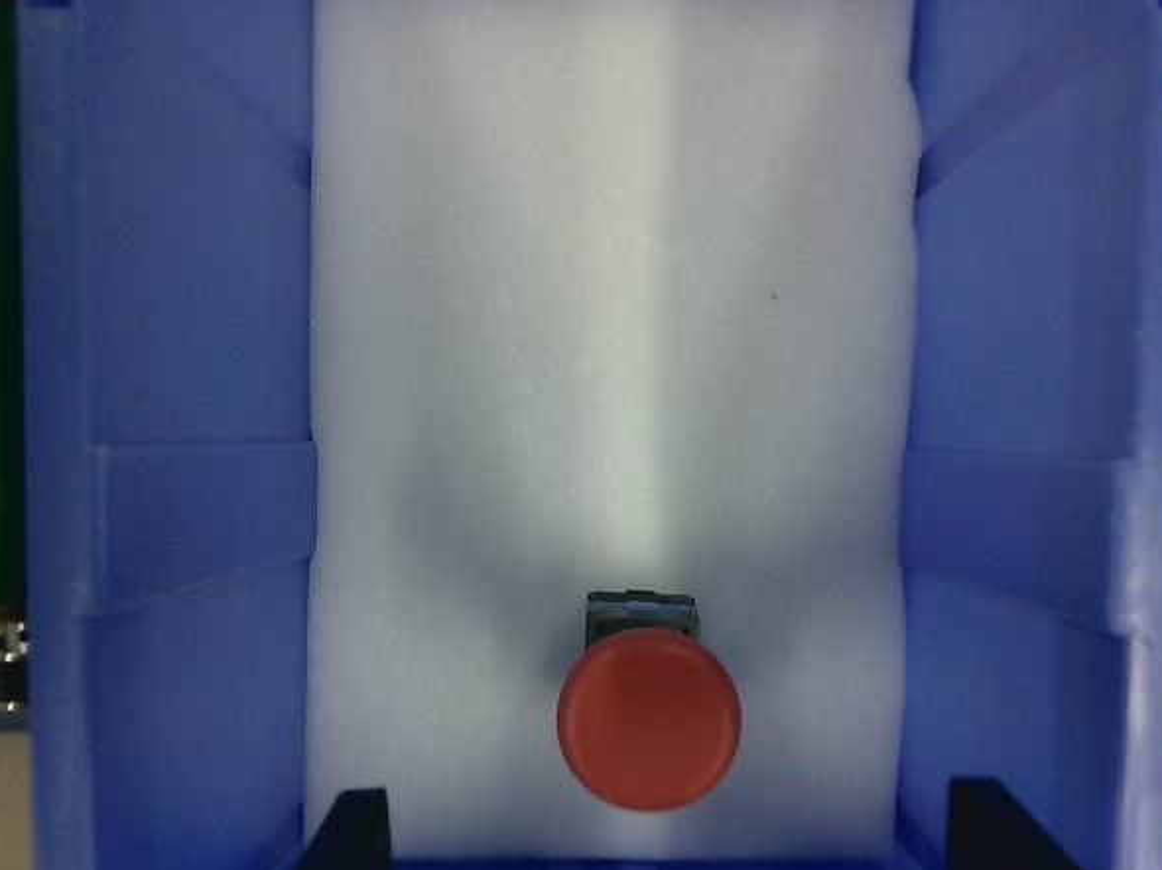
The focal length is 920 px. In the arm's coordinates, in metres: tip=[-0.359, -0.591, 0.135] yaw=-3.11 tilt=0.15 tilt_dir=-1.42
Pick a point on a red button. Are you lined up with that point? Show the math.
Red button: pixel (650, 723)
Going straight down, the gripper lands at: (656, 760)
Error right in the picture ≈ -0.002 m
Error up in the picture ≈ 0.008 m
Picture right, in the arm's axes = (cos(yaw), sin(yaw)) = (cos(-3.11), sin(-3.11)) = (-1.000, -0.032)
Picture up, in the arm's axes = (-sin(yaw), cos(yaw)) = (0.032, -1.000)
Move = error right · picture right + error up · picture up = -0.002 · (-1.000, -0.032) + 0.008 · (0.032, -1.000) = (0.002, -0.008) m
Target = tip + move = (-0.359, -0.591) + (0.002, -0.008) = (-0.357, -0.599) m
Length of the move = √(0.002² + (-0.008)²) = 0.008 m
Lined up (within 0.02 m)? 0.008 < 0.02, so yes
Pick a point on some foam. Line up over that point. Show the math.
Foam: pixel (613, 296)
Going straight down, the gripper lands at: (656, 760)
Error right in the picture ≈ -0.006 m
Error up in the picture ≈ 0.112 m
Picture right, in the arm's axes = (cos(yaw), sin(yaw)) = (cos(-3.11), sin(-3.11)) = (-1.000, -0.032)
Picture up, in the arm's axes = (-sin(yaw), cos(yaw)) = (0.032, -1.000)
Move = error right · picture right + error up · picture up = -0.006 · (-1.000, -0.032) + 0.112 · (0.032, -1.000) = (0.010, -0.112) m
Target = tip + move = (-0.359, -0.591) + (0.010, -0.112) = (-0.349, -0.703) m
Length of the move = √(0.010² + (-0.112)²) = 0.112 m
Already lined up (within 0.02 m)? 0.112 ≥ 0.02, so no
